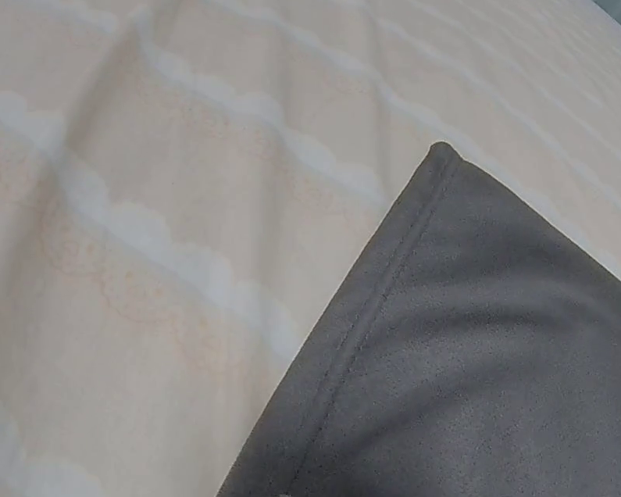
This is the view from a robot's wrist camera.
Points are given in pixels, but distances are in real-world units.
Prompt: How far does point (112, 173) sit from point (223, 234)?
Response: 5.0 centimeters.

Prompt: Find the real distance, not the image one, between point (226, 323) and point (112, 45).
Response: 16.4 centimeters.

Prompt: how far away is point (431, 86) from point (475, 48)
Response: 10.5 centimeters.

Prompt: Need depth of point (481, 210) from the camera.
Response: 17.5 centimeters.

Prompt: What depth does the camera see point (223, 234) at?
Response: 14.9 centimeters.

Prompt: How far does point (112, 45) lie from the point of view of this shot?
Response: 20.2 centimeters.

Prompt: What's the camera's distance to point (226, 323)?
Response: 12.9 centimeters.

